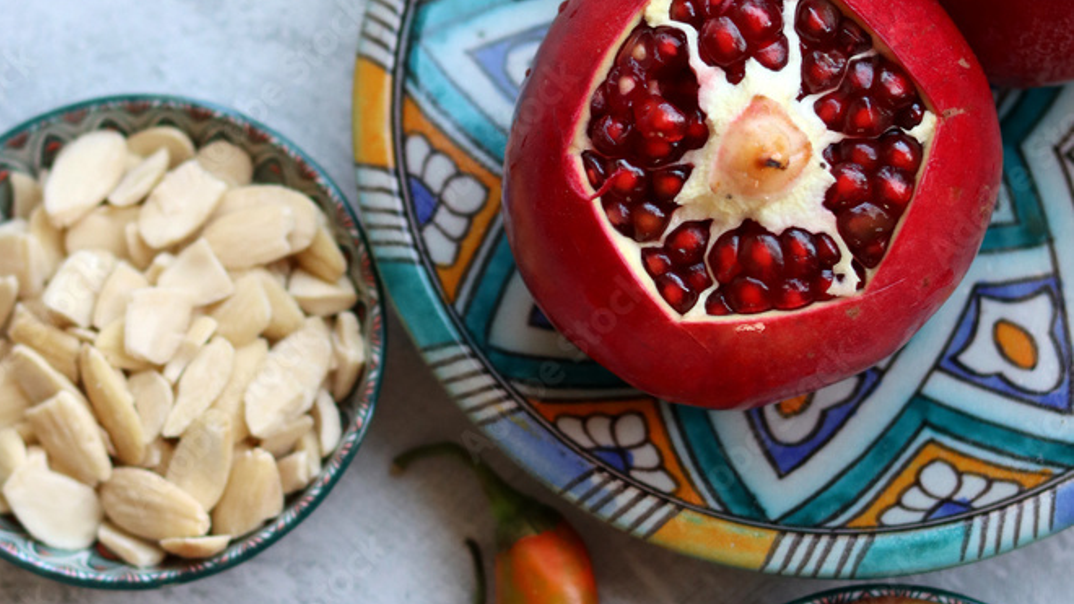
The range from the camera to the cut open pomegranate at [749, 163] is 35.4 centimeters.
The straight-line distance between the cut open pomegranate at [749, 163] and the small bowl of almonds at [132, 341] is 13.0 centimeters.
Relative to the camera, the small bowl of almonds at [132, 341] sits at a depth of 41.1 centimeters.
